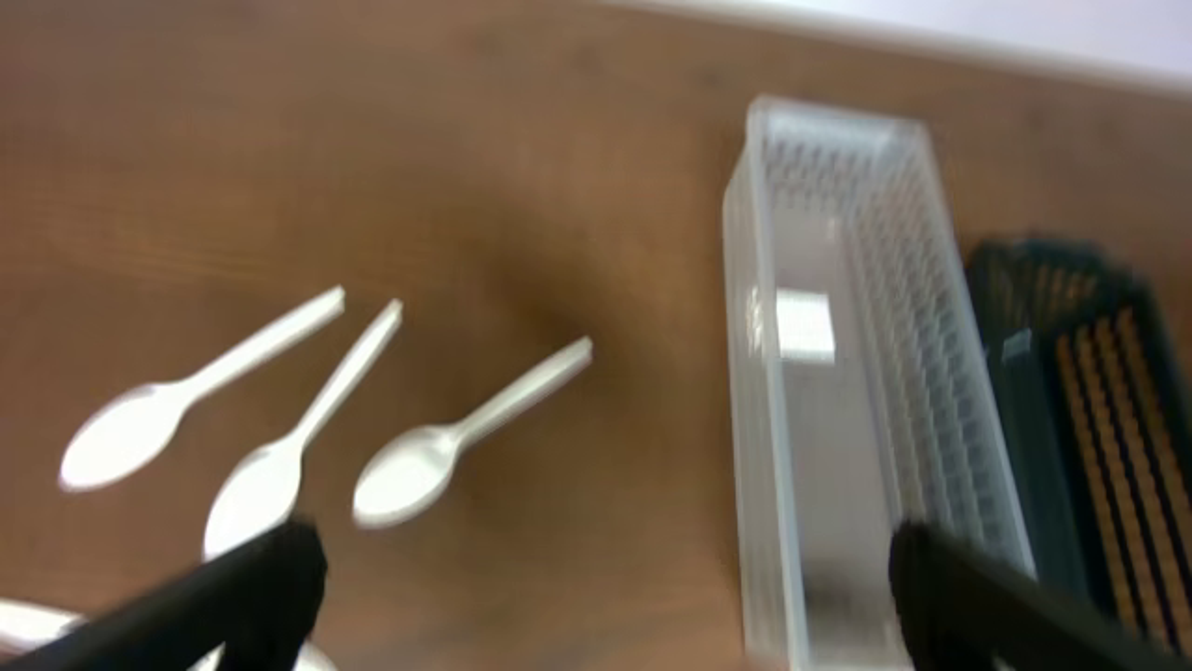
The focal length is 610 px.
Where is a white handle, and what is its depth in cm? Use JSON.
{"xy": [568, 360], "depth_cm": 39.4}
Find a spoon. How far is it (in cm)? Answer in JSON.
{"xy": [125, 435], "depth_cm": 32.8}
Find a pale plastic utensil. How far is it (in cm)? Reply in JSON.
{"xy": [254, 502], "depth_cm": 32.6}
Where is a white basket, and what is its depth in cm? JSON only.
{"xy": [866, 429], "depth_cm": 40.8}
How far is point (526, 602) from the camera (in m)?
0.331
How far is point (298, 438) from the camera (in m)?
0.345
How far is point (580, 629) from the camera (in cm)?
33.0
